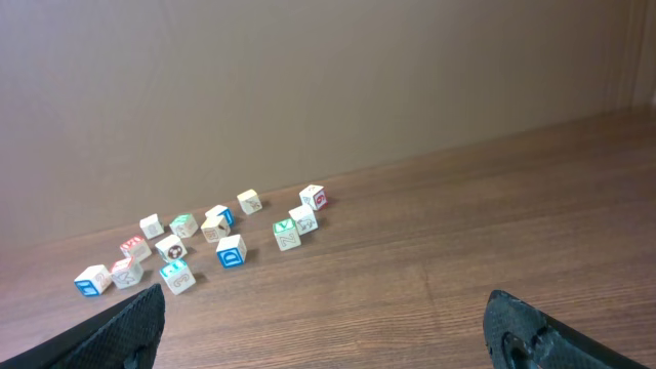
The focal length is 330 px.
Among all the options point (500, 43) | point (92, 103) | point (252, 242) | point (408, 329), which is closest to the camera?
point (408, 329)

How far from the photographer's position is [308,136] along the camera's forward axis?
60.8 centimetres

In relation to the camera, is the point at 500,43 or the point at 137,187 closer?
the point at 500,43

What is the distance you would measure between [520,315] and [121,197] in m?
0.742

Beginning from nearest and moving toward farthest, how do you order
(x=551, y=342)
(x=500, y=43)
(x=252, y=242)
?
(x=551, y=342) < (x=252, y=242) < (x=500, y=43)

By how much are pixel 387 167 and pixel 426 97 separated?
139 mm

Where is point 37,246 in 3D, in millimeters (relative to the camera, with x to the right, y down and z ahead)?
(-618, 135, 708)

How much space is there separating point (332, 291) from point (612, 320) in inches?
9.49

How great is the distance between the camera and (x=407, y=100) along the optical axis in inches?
22.83

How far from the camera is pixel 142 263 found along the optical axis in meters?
0.527

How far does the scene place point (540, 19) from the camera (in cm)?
52.3

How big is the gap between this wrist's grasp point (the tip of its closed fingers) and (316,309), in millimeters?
270

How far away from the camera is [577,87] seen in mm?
569

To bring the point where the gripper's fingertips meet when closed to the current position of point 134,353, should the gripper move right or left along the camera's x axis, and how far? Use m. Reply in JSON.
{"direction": "left", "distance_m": 0.046}

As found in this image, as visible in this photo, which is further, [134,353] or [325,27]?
[325,27]

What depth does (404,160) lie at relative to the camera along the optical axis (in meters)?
0.621

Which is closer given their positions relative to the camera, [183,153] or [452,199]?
[452,199]

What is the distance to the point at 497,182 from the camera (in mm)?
471

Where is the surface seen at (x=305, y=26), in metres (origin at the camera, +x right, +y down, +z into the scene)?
(-0.030, -0.251, 0.527)

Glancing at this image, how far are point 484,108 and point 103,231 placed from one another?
31.03 inches

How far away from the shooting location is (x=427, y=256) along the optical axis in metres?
0.374

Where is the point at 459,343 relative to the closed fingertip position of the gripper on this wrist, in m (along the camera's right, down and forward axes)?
(0.111, 0.097, 0.177)

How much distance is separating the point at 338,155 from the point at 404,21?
0.249 meters

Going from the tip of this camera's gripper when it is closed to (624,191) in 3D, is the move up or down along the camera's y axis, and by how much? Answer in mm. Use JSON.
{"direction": "up", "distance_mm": 26}

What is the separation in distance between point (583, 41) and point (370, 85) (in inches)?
13.85

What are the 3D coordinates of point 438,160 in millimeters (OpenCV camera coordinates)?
(200, -41, 585)

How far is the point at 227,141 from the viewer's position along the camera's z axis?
61.3cm
